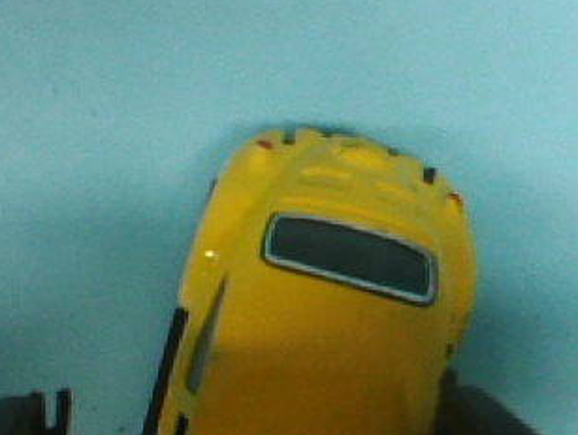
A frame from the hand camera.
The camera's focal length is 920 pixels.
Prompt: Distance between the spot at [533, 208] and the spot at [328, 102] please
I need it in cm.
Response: 4.3 cm

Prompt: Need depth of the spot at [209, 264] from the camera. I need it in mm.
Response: 143 mm

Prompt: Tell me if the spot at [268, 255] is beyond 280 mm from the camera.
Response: nope

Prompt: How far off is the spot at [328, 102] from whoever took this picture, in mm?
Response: 172 mm

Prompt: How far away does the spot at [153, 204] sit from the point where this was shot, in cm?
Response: 16.9 cm

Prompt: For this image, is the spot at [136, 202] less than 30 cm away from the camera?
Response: yep

